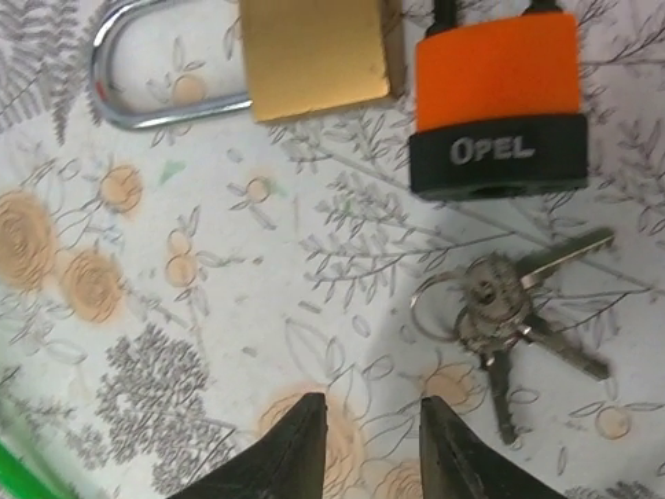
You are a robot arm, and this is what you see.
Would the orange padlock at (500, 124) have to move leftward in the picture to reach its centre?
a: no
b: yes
b

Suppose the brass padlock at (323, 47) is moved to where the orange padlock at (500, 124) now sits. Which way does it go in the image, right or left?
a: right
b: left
a

